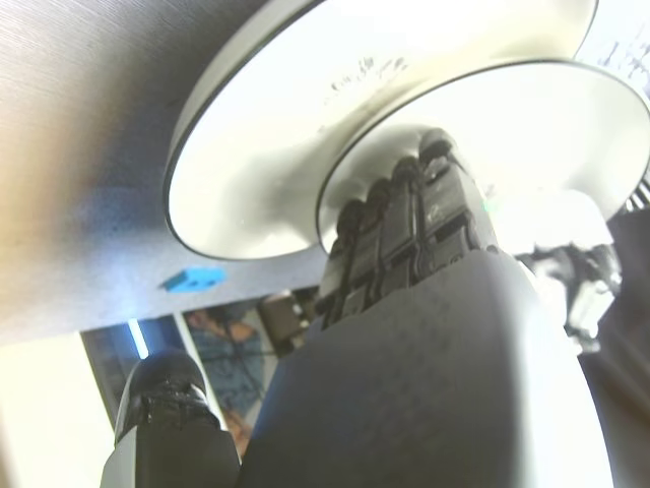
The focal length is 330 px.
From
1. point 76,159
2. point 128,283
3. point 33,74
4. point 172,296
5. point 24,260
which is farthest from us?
point 172,296

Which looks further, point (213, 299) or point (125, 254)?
point (213, 299)

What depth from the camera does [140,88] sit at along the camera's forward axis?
0.10m

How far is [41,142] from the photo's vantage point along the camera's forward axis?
0.10 meters

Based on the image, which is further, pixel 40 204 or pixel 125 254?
pixel 125 254

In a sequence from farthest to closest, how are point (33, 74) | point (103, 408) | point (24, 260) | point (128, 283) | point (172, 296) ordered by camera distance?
point (103, 408) → point (172, 296) → point (128, 283) → point (24, 260) → point (33, 74)

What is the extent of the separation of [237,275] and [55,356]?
0.31 metres

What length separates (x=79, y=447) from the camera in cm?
39.5

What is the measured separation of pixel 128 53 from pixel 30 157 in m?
0.05

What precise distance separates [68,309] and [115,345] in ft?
1.01

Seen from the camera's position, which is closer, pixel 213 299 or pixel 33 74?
pixel 33 74

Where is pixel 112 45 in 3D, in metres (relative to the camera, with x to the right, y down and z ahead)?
(-0.058, -0.053, 0.081)

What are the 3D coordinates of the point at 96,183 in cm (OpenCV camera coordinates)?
(-9.2, -2.8, 12.2)

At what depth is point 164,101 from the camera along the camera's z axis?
0.340ft

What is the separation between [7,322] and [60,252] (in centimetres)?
8.4

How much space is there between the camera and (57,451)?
0.38 metres

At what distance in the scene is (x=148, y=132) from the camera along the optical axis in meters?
0.11

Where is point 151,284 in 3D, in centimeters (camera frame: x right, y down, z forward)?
(-14.0, 1.7, 23.9)

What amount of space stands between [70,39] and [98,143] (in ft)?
0.12

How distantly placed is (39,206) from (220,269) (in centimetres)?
16.0

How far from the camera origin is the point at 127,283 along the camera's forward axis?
0.714ft

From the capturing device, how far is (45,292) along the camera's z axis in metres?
0.18

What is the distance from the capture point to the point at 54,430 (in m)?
0.39
